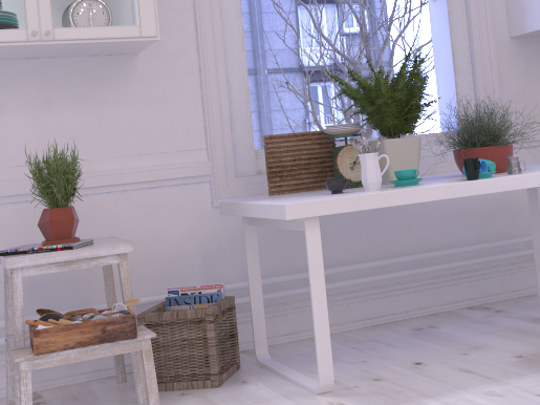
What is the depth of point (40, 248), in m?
3.104
